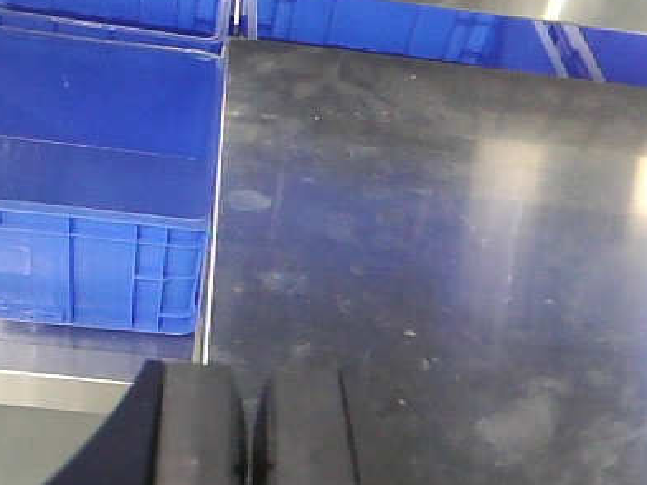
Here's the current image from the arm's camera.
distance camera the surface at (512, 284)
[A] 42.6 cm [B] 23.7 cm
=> [A]
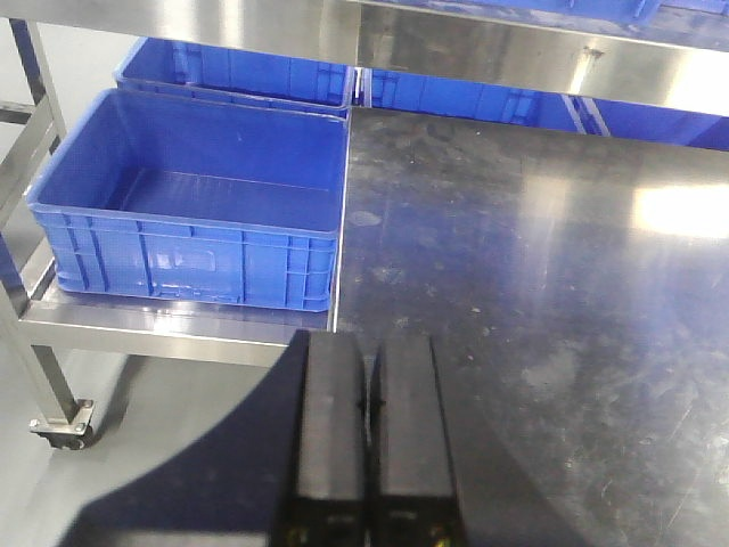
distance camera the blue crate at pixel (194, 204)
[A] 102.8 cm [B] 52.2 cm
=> [A]
